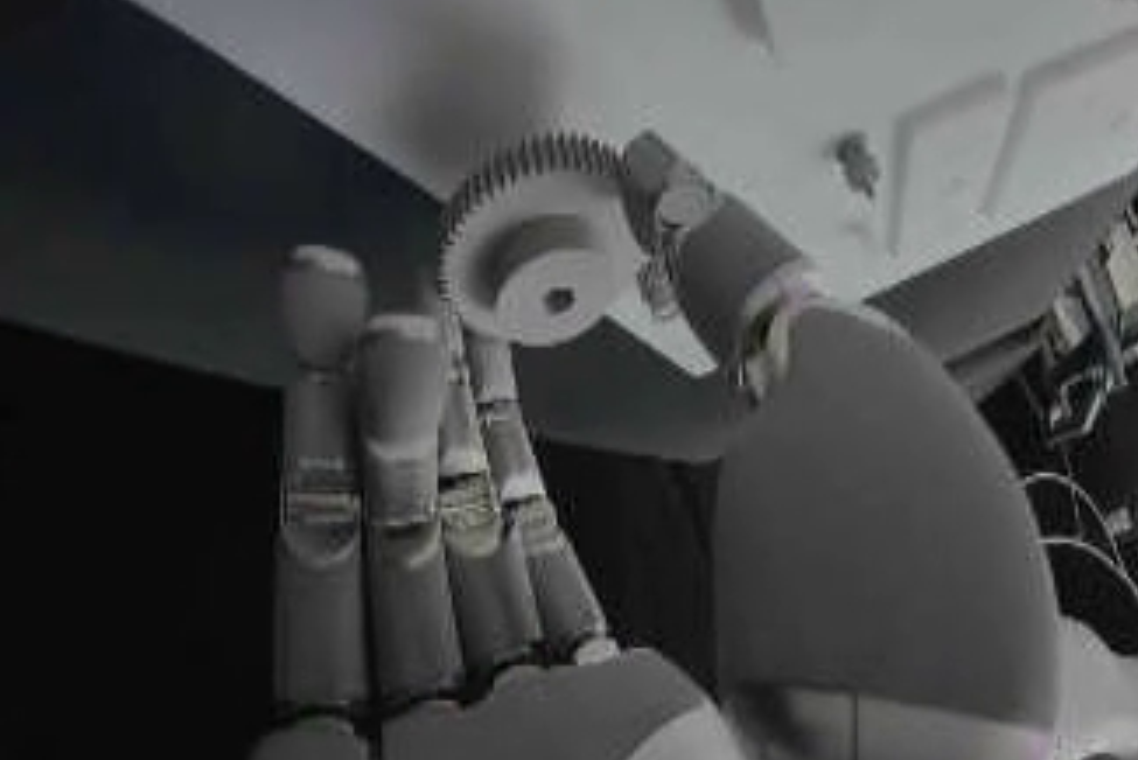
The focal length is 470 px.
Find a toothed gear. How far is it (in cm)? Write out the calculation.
Position in the image: (537, 243)
Endpoints: (512, 146), (558, 340)
Span in the image = √((558 − 512)² + (340 − 146)²) = 199 px
Real span ≈ 5.2 cm
Depth = focal length × real span ÷ span in the image = 470 × 5.2 ÷ 199 = 12.3 cm
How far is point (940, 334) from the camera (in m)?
0.468
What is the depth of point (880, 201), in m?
0.211
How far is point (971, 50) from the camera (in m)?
0.127
